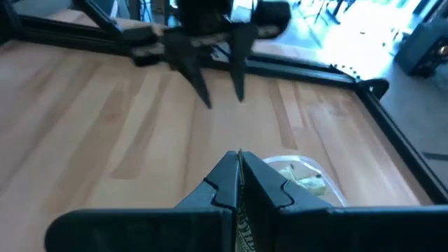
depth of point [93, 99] 36 centimetres.
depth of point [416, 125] 193 centimetres.
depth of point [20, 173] 25 centimetres.
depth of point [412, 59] 268 centimetres.
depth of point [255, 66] 49 centimetres.
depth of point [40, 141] 29 centimetres.
